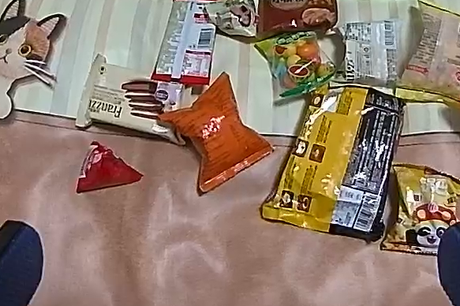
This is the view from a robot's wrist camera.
<question>If you swept your gaze across the photo from one side edge to the other, which edge, left or right, should you start from to reach the yellow-black bag at (341, 162) as late as possible?</question>
<answer>left</answer>
<question>If a grasp were aimed at the exact centre of this view, on which side of the gripper would the small red packet at (105, 169) be, right or left?</question>
<answer>left</answer>
